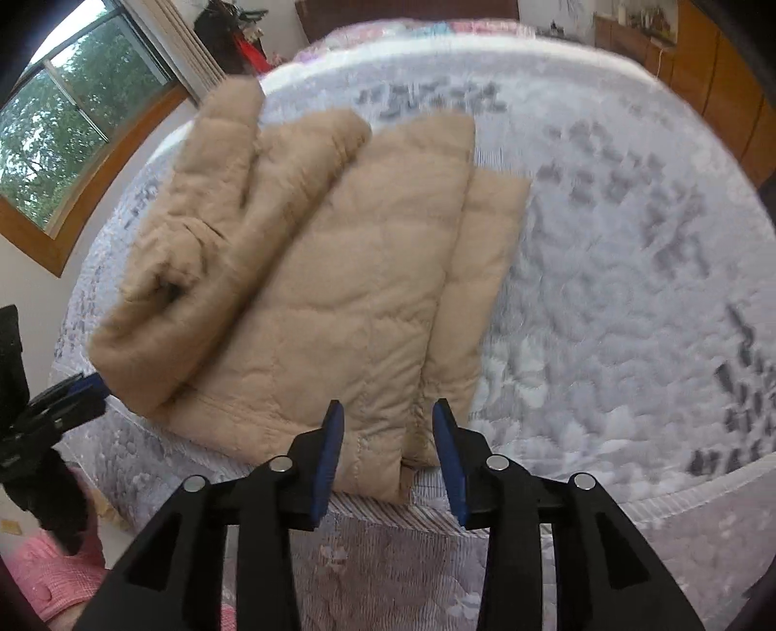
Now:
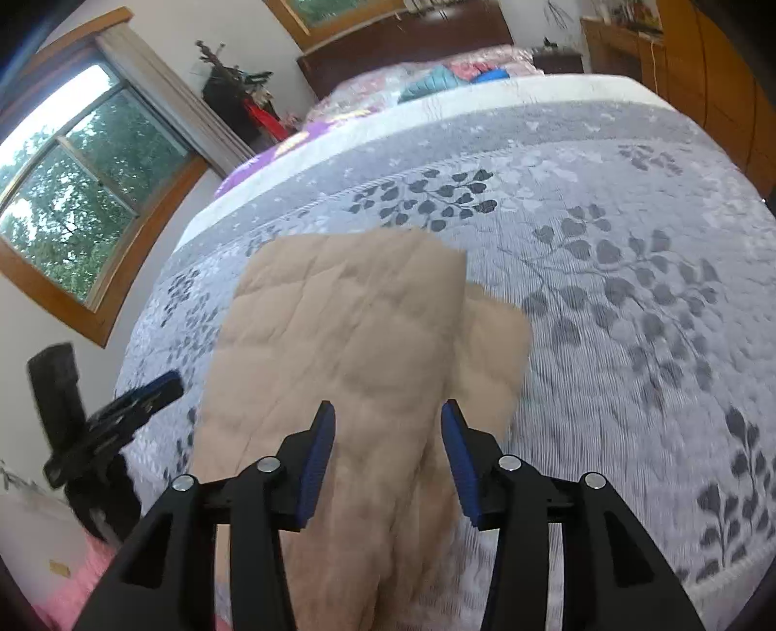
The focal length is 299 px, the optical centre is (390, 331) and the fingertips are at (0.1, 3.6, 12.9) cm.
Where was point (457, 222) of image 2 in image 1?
[467, 113]
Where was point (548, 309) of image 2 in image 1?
[558, 180]
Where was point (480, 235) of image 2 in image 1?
[491, 123]
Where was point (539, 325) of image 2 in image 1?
[550, 190]
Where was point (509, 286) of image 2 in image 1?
[520, 159]
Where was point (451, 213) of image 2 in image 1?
[461, 107]
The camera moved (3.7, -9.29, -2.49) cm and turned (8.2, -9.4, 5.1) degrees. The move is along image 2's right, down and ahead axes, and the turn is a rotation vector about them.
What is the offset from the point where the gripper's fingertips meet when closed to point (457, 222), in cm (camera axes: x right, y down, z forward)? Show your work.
Match in image 1: (467, 113)
Lens distortion: too large to triangulate
Depth by eye ≈ 29.3 cm
Right of the camera ≈ 7.0 cm
Down from the camera ≈ -11.5 cm
From the fingertips = (right, down, depth) − fingertips = (7.0, -11.5, 29.3) − (0.1, 3.6, 12.9) = (6.9, -15.1, 16.4) cm
Between the fingers? no
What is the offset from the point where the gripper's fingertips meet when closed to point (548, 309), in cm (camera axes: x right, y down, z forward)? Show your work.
Match in image 1: (558, 180)
Lens distortion: too large to triangulate
Depth by eye ≈ 20.9 cm
Right of the camera ≈ 12.3 cm
Down from the camera ≈ -1.7 cm
From the fingertips = (right, down, depth) − fingertips = (12.3, -1.7, 20.9) − (0.1, 3.6, 12.9) = (12.2, -5.3, 8.0) cm
Between the fingers? no
